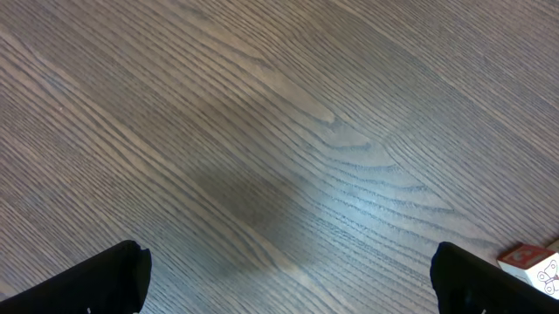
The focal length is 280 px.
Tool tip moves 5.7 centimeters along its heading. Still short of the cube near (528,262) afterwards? yes
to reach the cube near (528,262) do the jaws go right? yes
